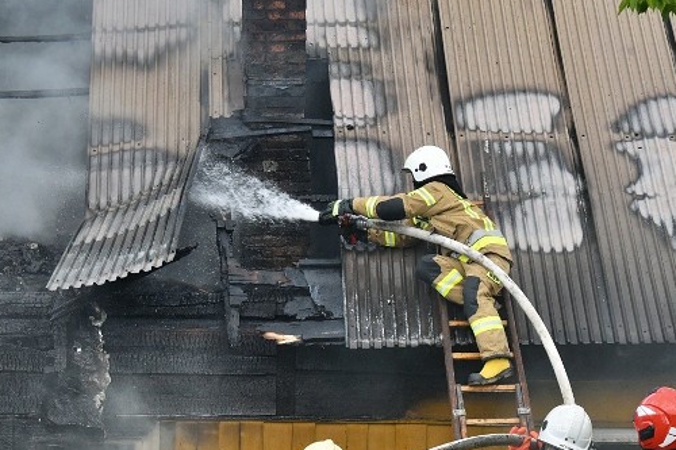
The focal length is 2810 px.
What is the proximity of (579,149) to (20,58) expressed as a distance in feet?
14.2

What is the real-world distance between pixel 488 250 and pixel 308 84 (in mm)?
3323

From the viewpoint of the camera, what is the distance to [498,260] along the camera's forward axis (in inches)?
663

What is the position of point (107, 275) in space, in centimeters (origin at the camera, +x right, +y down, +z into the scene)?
(-138, 30, 1681)

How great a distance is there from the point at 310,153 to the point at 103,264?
244 cm

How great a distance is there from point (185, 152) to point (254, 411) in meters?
2.06

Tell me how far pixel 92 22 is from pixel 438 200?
4.43 metres

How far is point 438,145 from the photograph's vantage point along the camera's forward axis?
1878cm

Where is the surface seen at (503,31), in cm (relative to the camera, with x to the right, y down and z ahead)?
(120, -140, 2032)

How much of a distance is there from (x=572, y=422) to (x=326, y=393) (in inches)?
207

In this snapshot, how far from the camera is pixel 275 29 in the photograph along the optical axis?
18475mm

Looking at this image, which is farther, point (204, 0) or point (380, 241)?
point (204, 0)

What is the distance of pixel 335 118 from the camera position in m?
18.9

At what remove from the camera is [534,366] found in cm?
1791

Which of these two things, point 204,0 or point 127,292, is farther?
point 204,0

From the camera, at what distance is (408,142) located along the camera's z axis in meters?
18.7

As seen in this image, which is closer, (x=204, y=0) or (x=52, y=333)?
(x=52, y=333)

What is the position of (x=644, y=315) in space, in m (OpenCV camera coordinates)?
(1.91, 0.56, 17.53)

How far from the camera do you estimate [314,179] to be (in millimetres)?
19174

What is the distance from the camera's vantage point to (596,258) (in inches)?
711

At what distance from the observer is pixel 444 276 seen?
17.0 meters
